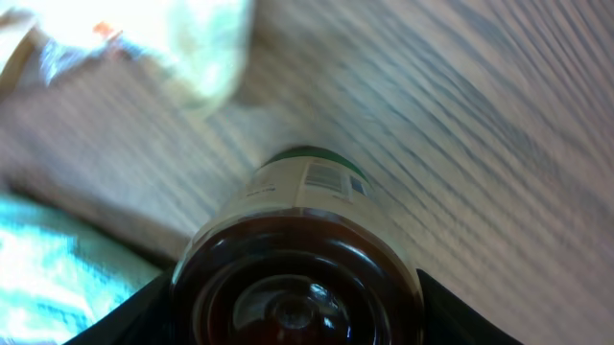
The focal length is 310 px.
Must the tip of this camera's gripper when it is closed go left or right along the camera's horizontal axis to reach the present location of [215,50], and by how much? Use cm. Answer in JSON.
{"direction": "left", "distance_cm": 2.6}

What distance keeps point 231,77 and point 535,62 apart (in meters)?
0.142

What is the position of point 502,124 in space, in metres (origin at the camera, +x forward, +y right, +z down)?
(0.150, 0.096, -0.023)

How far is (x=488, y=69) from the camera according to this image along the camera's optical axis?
0.472 ft

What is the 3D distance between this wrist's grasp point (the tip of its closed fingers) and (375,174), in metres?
0.077

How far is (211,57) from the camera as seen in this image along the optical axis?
0.092 meters

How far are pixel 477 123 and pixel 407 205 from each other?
5.2 cm

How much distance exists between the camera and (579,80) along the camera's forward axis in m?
0.146

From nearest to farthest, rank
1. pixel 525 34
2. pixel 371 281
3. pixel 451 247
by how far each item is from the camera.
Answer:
pixel 371 281
pixel 525 34
pixel 451 247

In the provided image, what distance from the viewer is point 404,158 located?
153mm

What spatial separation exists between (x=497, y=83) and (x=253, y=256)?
142 mm

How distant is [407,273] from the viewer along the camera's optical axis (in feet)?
0.227

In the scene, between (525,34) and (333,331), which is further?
(525,34)

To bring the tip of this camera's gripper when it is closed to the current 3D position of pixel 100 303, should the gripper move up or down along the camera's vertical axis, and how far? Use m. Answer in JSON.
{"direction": "down", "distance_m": 0.025}

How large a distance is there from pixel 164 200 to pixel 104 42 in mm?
75

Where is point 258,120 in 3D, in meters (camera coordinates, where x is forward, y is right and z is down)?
(0.148, -0.022, -0.024)

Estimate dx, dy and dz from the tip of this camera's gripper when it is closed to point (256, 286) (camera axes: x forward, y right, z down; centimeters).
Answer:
(-2.5, -1.0, -0.9)

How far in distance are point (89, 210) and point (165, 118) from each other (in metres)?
0.063

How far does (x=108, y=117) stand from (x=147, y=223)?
0.181 ft

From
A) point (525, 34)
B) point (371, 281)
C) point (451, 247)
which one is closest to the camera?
point (371, 281)

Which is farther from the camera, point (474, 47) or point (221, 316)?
point (474, 47)

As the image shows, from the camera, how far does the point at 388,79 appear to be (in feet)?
0.473

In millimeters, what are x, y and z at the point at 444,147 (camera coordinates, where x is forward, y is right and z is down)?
(152, 69, -12)

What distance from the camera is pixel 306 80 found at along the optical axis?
0.144 metres

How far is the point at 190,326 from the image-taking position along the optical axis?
0.242ft

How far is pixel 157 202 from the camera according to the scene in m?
0.156

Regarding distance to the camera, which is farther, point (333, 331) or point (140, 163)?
point (140, 163)
